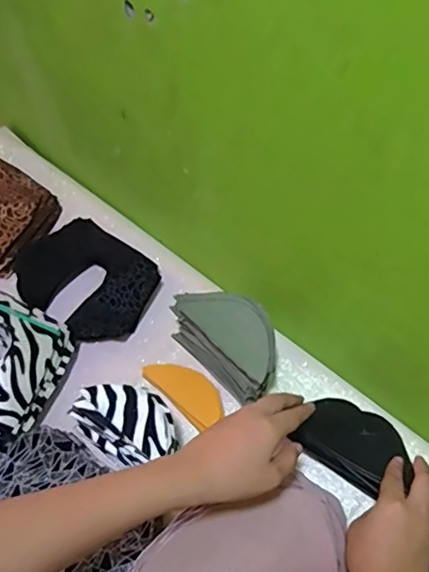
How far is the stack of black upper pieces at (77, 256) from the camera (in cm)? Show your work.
Endpoints: (21, 251), (137, 327)
True span: about 16.1 cm
Span in pixels = sqrt((137 - 21)^2 + (327 - 251)^2) = 139 px
Focal length: about 550 px
Distance = focal length * true span / span in pixels = 550 * 16.1 / 139 = 63.7 cm
